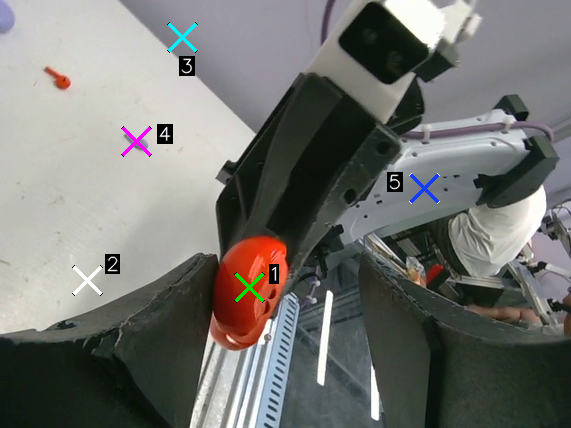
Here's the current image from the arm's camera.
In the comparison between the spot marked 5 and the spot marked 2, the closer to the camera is the spot marked 2.
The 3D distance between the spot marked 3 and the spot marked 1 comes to 672mm.
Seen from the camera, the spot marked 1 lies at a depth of 137mm.
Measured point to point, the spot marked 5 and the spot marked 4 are 394mm apart.
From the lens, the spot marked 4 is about 485mm away.
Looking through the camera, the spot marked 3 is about 666mm away.
